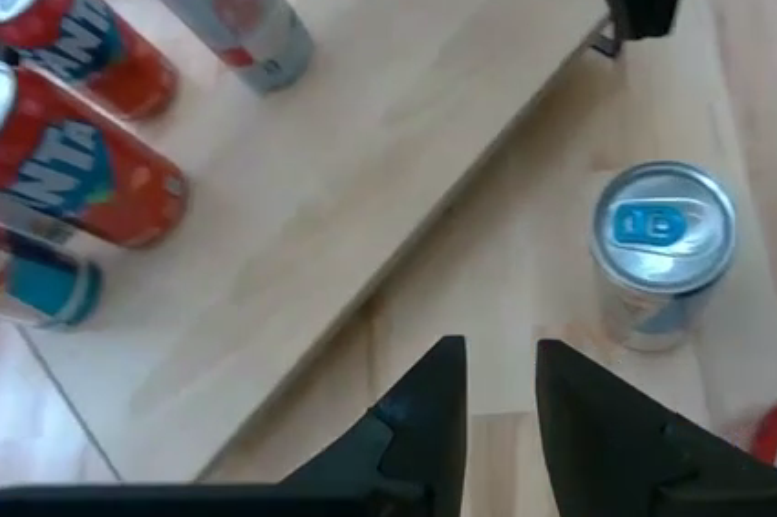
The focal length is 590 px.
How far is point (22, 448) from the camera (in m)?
0.417
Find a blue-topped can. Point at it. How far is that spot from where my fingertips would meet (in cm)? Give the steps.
Where the fingertips would meet: at (502, 363), depth ≈ 11.0 cm
Blue-topped can: at (664, 216), depth ≈ 21.4 cm
Ahead = object depth - fingertip depth = 21.4 - 11.0 = 10.4 cm
Right of the fingertips ≈ 6.8 cm
Down from the fingertips ≈ -3.5 cm
Distance = √(ahead² + right² + down²) = √(10.4² + 6.8² + (-3.5)²) = 12.9 cm
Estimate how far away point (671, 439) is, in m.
0.067
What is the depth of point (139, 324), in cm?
36.8
